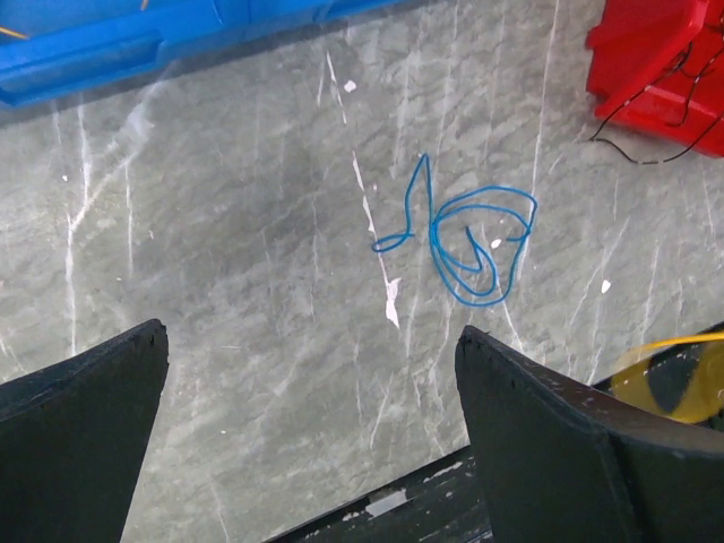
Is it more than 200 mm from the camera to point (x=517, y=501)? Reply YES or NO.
NO.

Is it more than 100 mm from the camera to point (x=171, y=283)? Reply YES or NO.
YES.

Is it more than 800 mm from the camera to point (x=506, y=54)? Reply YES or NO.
NO.

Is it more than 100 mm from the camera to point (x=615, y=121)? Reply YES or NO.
YES.

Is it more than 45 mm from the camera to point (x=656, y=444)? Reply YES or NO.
YES.

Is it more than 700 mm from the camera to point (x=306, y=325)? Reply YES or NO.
NO.

